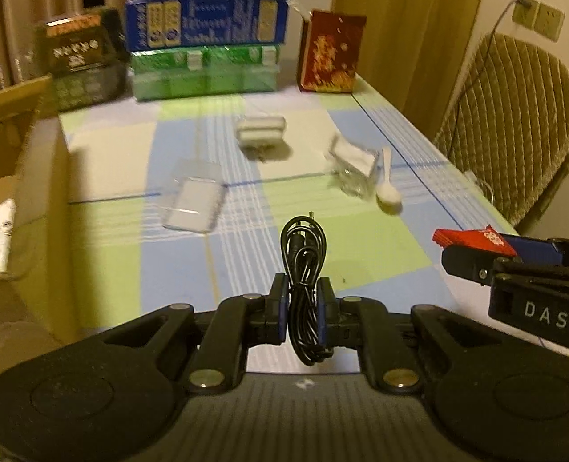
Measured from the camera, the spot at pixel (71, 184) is 36.6 centimetres away.
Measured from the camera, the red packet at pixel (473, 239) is 17.7 centimetres away.
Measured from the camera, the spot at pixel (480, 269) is 15.9 centimetres away.
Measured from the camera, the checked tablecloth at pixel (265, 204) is 37.6 centimetres away.
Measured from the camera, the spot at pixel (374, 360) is 6.8 centimetres away.
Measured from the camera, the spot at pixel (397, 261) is 33.3 centimetres away.
